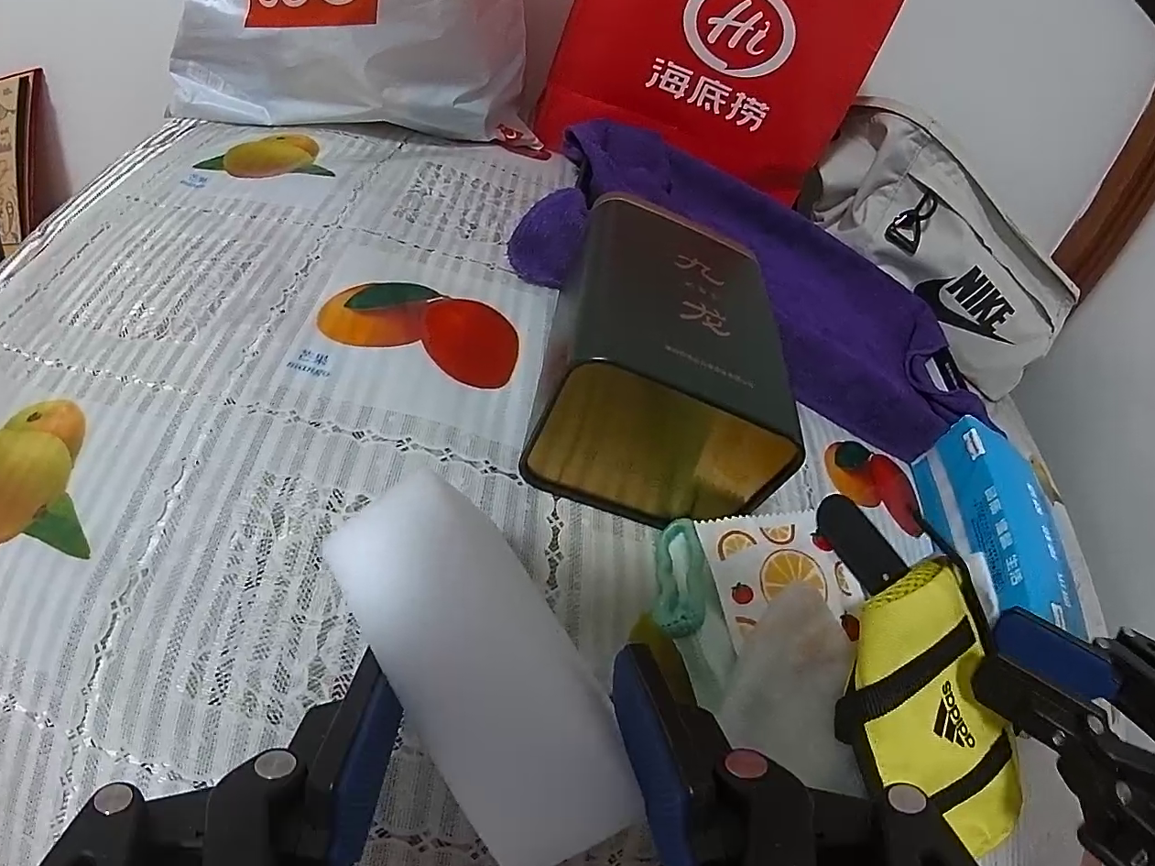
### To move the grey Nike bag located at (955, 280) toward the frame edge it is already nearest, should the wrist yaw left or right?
Left

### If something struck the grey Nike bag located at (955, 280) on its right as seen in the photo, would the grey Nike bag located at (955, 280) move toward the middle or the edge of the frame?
The middle

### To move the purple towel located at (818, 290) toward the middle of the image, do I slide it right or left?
Left

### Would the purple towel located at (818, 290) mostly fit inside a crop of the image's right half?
Yes

